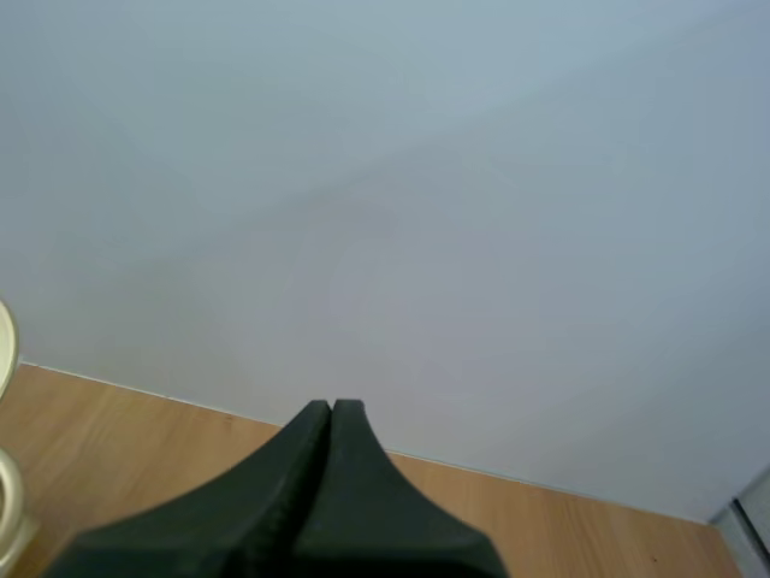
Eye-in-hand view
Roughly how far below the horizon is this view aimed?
roughly 33°
